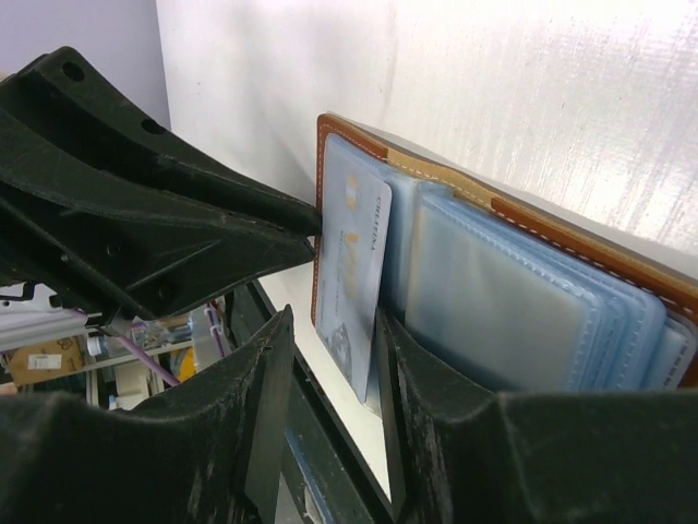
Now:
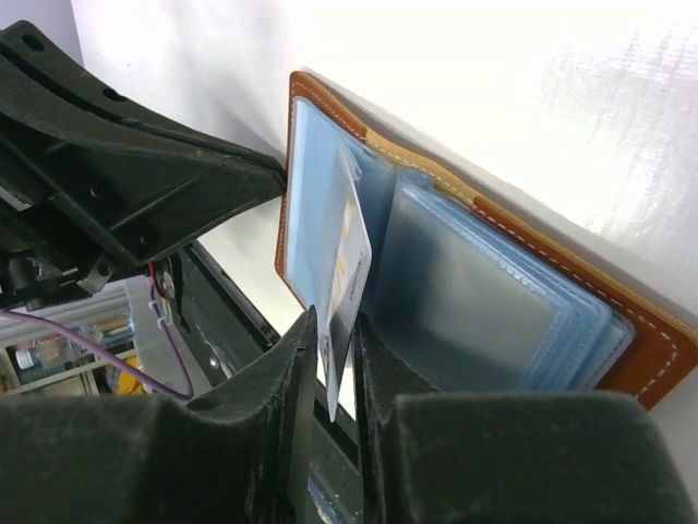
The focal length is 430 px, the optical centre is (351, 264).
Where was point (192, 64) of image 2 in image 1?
[252, 90]
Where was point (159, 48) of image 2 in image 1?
[225, 71]
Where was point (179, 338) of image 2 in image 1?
[229, 348]
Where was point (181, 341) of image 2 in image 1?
[230, 351]
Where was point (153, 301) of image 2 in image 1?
[208, 309]
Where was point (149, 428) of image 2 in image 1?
on the gripper
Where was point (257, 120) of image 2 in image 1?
[308, 156]
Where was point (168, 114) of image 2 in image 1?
[230, 134]
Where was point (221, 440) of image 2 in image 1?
on the gripper
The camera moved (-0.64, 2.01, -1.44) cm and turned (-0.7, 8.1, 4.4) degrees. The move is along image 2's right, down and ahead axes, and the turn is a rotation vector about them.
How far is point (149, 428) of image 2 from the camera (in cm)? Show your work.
In image 1: it moves with the camera, so can't triangulate
Depth by eye ~ 3.4 cm
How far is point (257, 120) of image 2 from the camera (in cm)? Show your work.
In image 1: (308, 156)
Lens distortion: small
Corrected for the turn = (308, 156) rotated by (0.7, -8.1, -4.4) degrees = (236, 154)
Disparity in y = 154 - 120 = 34 px
Pixels from centre = 154 - 264 = -110 px
Depth = (focal length * move down - pixels from centre * move ahead) / disparity = (430 * 2.01 - (-110) * (-1.44)) / 34 = (864.3 - 158.4) / 34 = 705.9 / 34 = 20.8 cm
